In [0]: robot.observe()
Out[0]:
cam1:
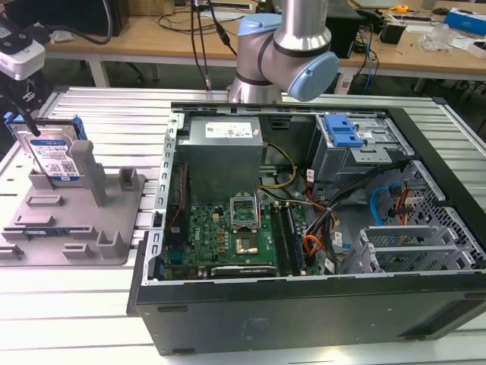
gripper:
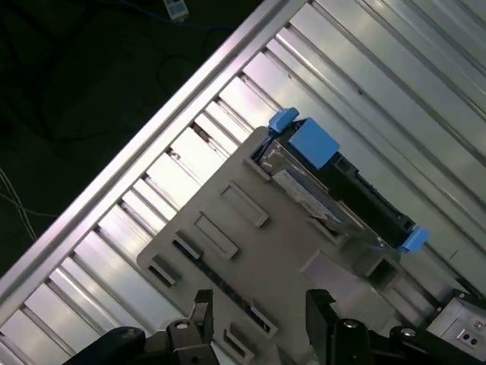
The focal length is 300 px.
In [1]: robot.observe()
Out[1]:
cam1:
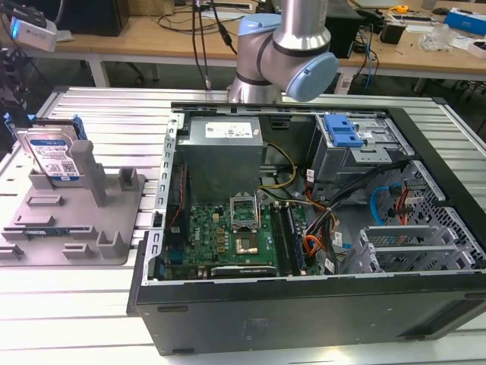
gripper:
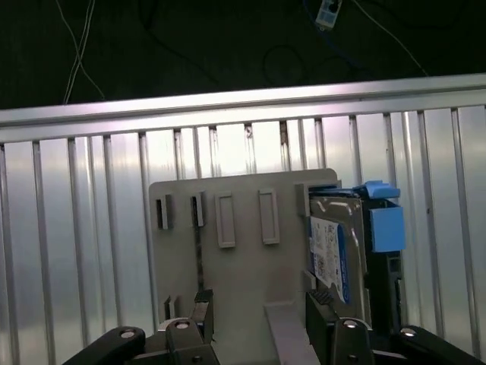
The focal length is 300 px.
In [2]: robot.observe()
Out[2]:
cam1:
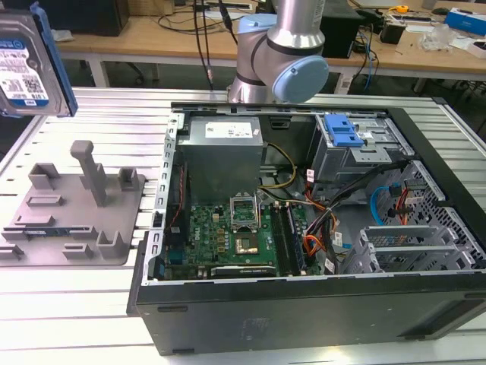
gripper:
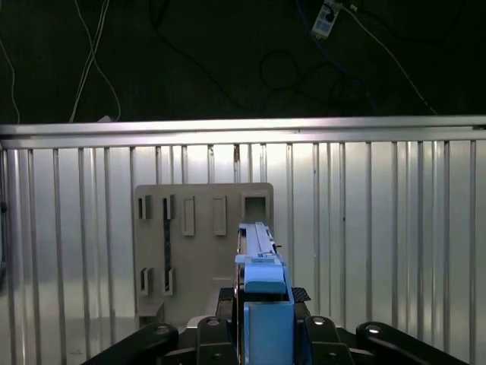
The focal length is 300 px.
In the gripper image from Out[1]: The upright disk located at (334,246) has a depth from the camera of 0.237 m.
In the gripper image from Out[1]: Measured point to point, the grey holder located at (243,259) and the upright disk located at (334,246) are 0.121 m apart.
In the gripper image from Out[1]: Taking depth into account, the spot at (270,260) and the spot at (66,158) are 0.254 m apart.
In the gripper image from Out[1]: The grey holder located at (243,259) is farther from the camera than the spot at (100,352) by 0.230 m.
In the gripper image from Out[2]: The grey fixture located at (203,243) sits 0.454 m from the camera.
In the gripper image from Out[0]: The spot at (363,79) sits 0.348 m from the camera.
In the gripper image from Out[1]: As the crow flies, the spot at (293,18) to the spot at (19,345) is 1.288 m.
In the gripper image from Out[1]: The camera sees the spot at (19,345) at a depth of 0.332 m.
